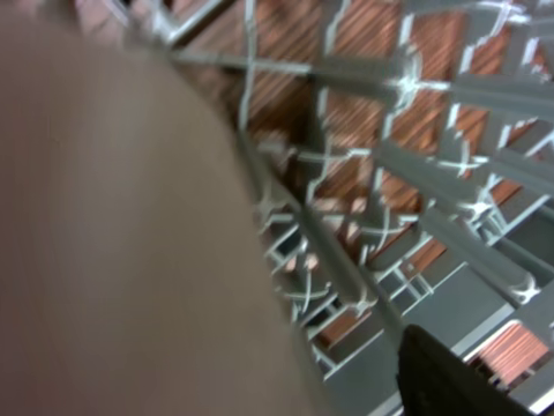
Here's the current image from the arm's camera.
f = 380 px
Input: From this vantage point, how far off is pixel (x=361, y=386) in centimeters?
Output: 22.3
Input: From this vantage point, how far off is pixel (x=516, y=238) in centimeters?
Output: 22.1
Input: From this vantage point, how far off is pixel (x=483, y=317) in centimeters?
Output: 19.9
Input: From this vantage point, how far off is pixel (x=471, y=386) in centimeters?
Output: 6.0
